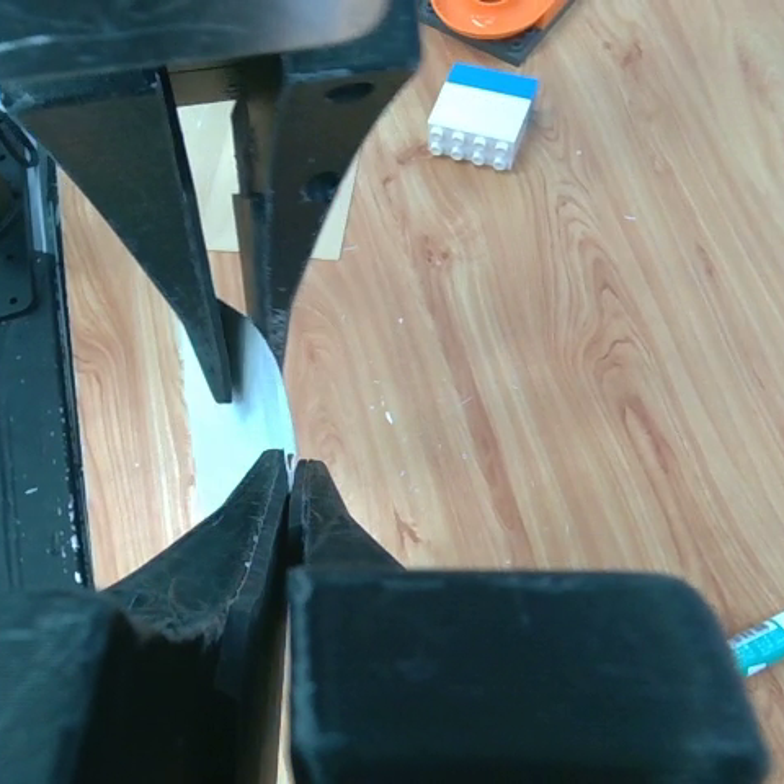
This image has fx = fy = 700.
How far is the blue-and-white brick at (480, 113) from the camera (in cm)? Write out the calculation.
Actual span ≈ 6.7 cm
Endpoints: (469, 159), (491, 69)
Apparent span = √((491 - 469)² + (159 - 69)²) = 93 px
Depth = focal length × actual span / apparent span = 700 × 6.7 / 93 = 50.4 cm
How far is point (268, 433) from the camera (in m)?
0.181
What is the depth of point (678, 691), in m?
0.031
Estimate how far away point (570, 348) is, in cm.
45.7
